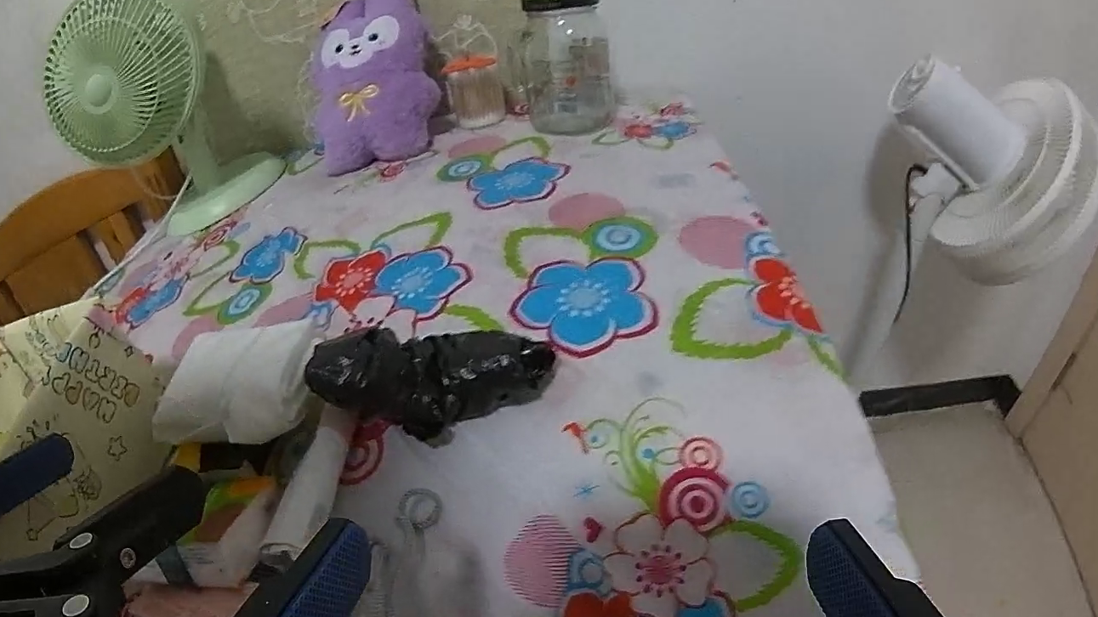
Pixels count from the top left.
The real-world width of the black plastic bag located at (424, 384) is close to 4.7 centimetres.
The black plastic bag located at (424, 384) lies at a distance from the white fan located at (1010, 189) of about 59.9 centimetres.
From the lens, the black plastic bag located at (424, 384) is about 22.3 centimetres away.
